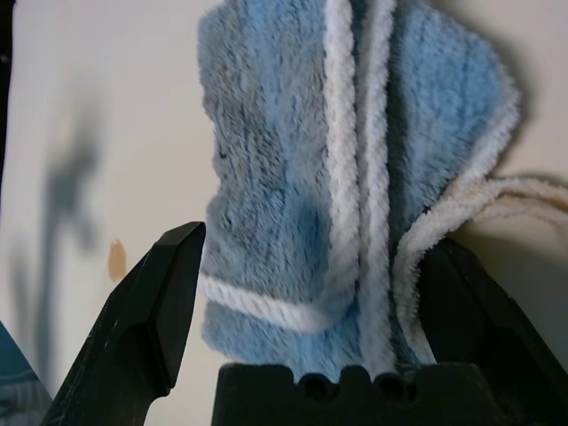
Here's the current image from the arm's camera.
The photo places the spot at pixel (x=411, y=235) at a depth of eleven centimetres.
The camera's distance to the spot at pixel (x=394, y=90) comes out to eleven centimetres.
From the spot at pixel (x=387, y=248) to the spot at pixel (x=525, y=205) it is four centimetres.
